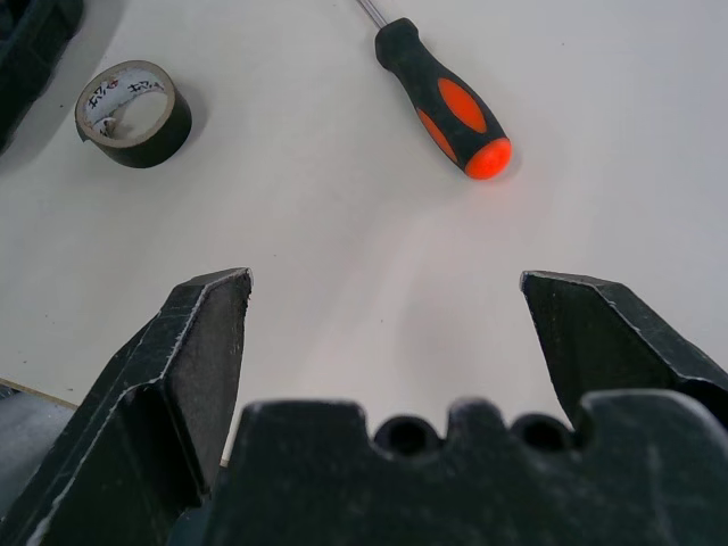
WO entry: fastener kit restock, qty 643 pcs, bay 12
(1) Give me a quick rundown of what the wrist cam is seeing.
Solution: The view looks down on a white work surface with a roll of dark tape and a screwdriver with a black and orange handle. A black object is partly visible in the top left corner. The gripper's black jaws show along the bottom and sides of the frame.
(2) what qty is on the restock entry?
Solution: 643 pcs
(3) How far back from the lens is the point at (209, 225)?
Solution: 22.1 cm.
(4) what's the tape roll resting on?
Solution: It's resting on the white work surface.
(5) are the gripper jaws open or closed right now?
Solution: The jaws are open, with a wide gap between them.
